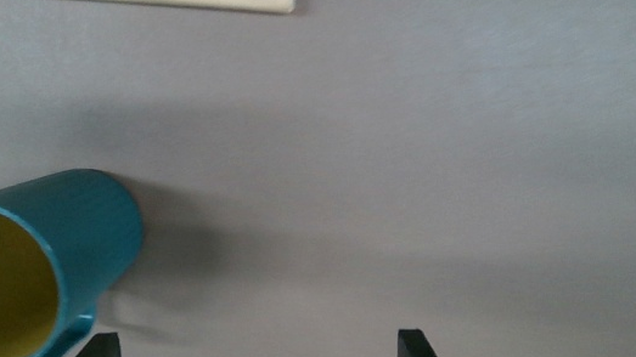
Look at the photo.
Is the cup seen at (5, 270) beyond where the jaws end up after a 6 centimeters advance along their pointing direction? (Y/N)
Y

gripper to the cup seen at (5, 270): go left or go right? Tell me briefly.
Compared with the jaws, the cup seen at (5, 270) is off to the left.

